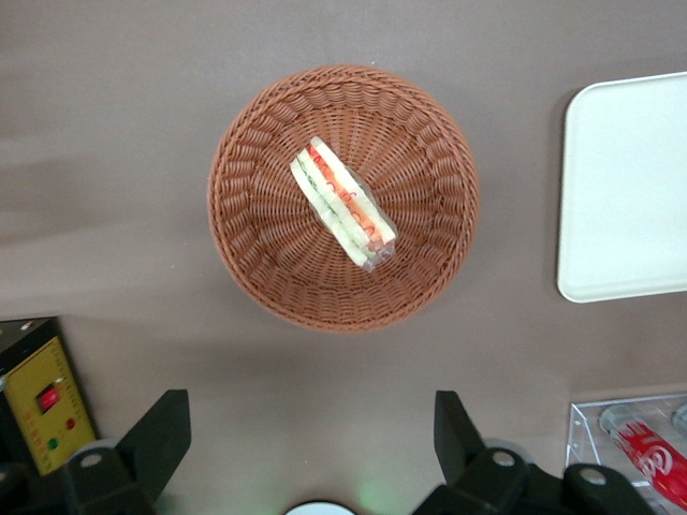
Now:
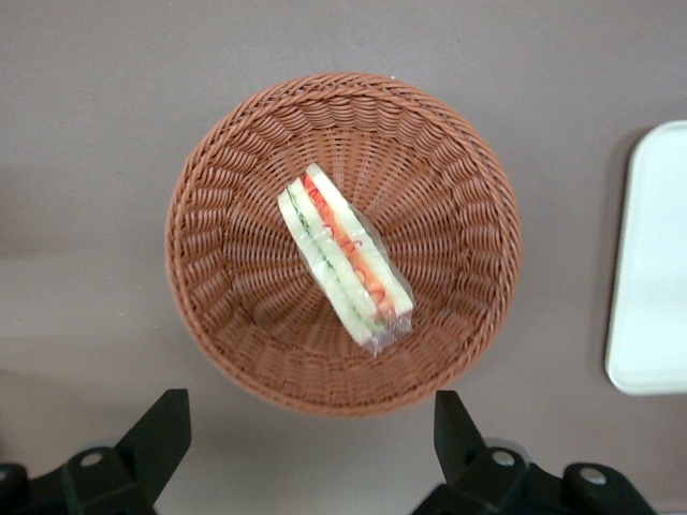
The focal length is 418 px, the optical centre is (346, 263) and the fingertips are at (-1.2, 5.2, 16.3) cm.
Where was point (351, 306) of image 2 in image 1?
[351, 239]
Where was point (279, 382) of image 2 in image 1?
[301, 308]
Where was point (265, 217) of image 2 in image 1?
[281, 181]
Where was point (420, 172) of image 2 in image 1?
[399, 137]
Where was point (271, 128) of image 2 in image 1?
[281, 111]
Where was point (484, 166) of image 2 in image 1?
[446, 130]
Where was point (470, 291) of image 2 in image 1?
[444, 228]
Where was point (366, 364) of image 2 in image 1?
[367, 292]
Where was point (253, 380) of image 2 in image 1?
[281, 307]
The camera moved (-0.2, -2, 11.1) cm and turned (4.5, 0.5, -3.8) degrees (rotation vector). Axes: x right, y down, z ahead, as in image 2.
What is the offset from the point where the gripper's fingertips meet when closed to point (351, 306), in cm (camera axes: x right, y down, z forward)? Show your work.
Same point in image 1: (351, 239)
Lens distortion: small
Corrected for the turn = (351, 239) rotated by (-4.5, -0.5, 3.8) degrees = (348, 272)
Disparity in y = 272 - 306 = -34 px
Pixels from centre = 272 - 263 = 9 px
Depth = (focal length * move down - pixels from centre * move ahead) / disparity = (418 * (-2) - 9 * 11.1) / (-34) = (-836 - 99.9) / (-34) = -935.9 / (-34) = 27.5 cm
Right of the camera = (x - centre x) * depth / focal length = (351 - 346) * 27.5 / 418 = 0.3 cm
Down from the camera = (y - centre y) * depth / focal length = (306 - 263) * 27.5 / 418 = 2.8 cm
Offset = (right, down, depth) - fingertips = (0.3, 2.8, 27.5) - (-1.2, 5.2, 16.3) = (1.5, -2.4, 11.2) cm
Would the fingertips close on that exact spot? no
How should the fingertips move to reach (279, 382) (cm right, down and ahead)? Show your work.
Same point in image 1: (301, 308)
Lens distortion: small
Corrected for the turn = (301, 308) rotated by (-4.5, -0.5, 3.8) degrees = (293, 338)
Disparity in y = 338 - 382 = -44 px
Pixels from centre = 338 - 263 = 75 px
Depth = (focal length * move down - pixels from centre * move ahead) / disparity = (418 * (-2) - 75 * 11.1) / (-44) = (-836 - 832.5) / (-44) = -1668.5 / (-44) = 37.9 cm
Right of the camera = (x - centre x) * depth / focal length = (279 - 346) * 37.9 / 418 = -6.1 cm
Down from the camera = (y - centre y) * depth / focal length = (382 - 263) * 37.9 / 418 = 10.8 cm
Offset = (right, down, depth) - fingertips = (-6.1, 10.8, 37.9) - (-1.2, 5.2, 16.3) = (-4.9, 5.6, 21.6) cm
Would the fingertips close on that exact spot? no
